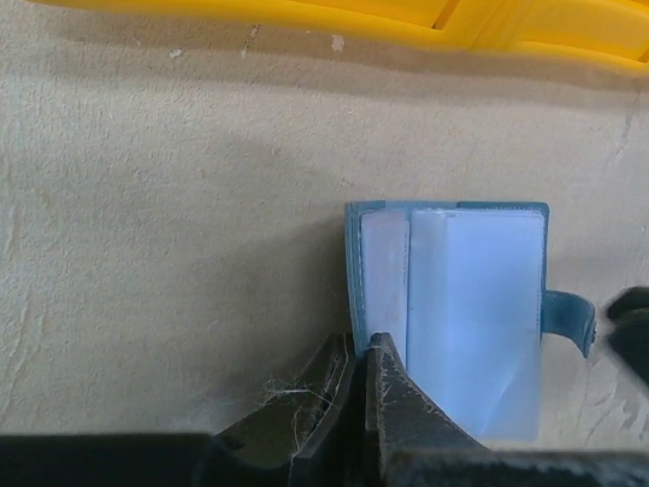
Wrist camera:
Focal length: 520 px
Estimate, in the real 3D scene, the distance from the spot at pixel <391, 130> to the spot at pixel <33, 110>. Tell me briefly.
10.8 centimetres or so.
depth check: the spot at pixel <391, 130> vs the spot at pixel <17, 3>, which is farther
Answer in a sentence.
That would be the spot at pixel <391, 130>.
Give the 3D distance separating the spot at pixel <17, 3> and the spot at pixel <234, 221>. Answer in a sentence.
I'd say 7.2 centimetres.
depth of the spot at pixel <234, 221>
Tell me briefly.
Depth: 16.0 centimetres.
